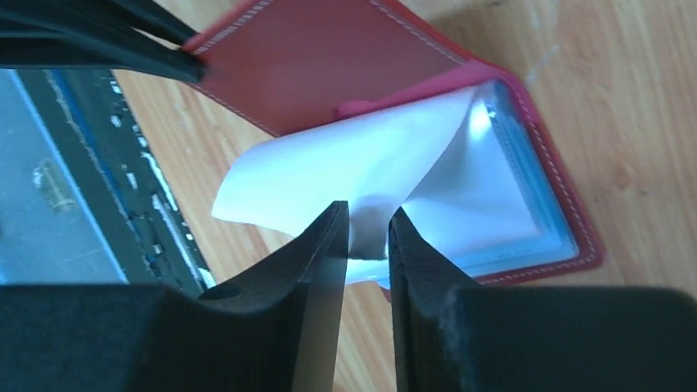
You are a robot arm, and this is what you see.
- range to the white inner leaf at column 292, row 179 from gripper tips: 0.029m
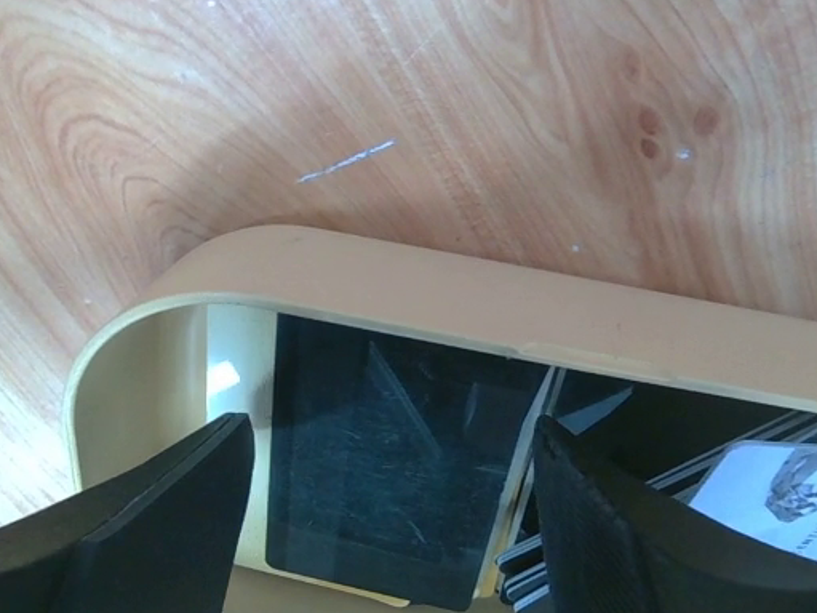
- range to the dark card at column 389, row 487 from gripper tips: 0.015m
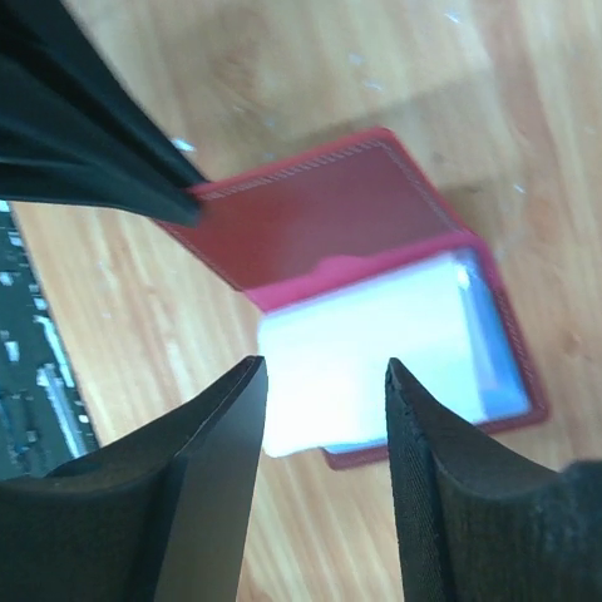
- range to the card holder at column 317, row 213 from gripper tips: 0.058m
